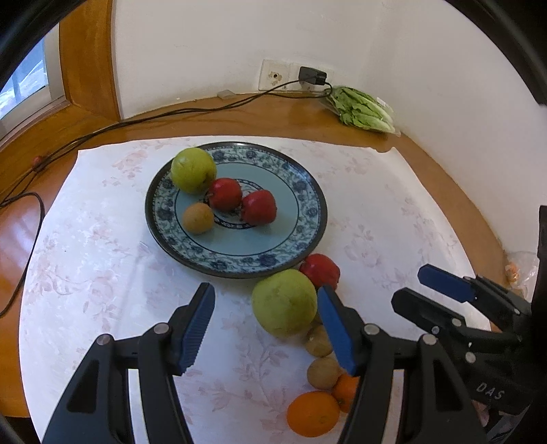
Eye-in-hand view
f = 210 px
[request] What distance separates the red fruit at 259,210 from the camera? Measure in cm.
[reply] 18 centimetres
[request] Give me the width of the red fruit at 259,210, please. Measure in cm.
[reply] 3 centimetres
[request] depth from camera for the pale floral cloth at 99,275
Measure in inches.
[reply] 5 inches
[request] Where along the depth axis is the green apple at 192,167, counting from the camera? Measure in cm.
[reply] 17 centimetres
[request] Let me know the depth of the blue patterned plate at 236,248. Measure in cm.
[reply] 18 centimetres
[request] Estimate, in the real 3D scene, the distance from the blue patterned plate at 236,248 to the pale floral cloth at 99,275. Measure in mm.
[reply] 127 millimetres
